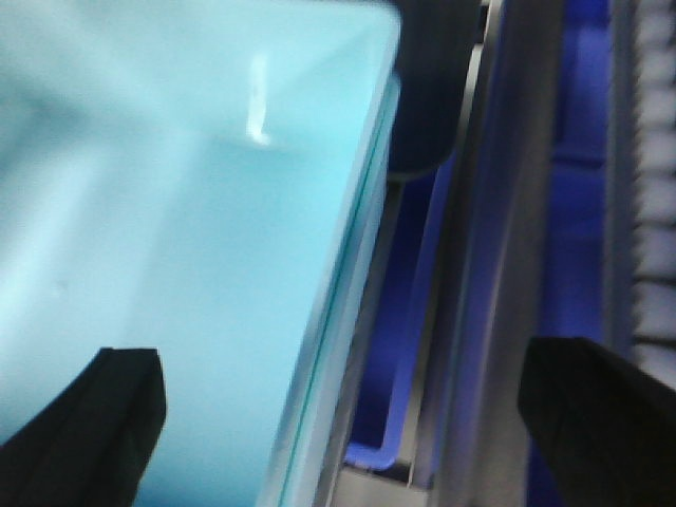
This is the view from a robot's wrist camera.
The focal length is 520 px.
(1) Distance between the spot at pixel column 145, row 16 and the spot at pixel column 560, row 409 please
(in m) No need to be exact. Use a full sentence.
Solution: The distance of the spot at pixel column 145, row 16 from the spot at pixel column 560, row 409 is about 0.23 m.
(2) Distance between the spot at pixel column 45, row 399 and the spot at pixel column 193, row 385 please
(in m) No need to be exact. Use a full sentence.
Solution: The distance of the spot at pixel column 45, row 399 from the spot at pixel column 193, row 385 is about 0.08 m.
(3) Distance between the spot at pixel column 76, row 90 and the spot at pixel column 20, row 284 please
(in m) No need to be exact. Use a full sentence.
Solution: The distance of the spot at pixel column 76, row 90 from the spot at pixel column 20, row 284 is about 0.11 m.
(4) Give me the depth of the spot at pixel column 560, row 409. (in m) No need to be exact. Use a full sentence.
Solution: The spot at pixel column 560, row 409 is at a depth of 0.10 m.
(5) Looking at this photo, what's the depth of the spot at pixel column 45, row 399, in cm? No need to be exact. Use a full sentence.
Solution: The distance from the camera to the spot at pixel column 45, row 399 is 26 cm.
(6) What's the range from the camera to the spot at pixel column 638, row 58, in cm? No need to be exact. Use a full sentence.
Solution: The z-distance from the camera to the spot at pixel column 638, row 58 is 33 cm.
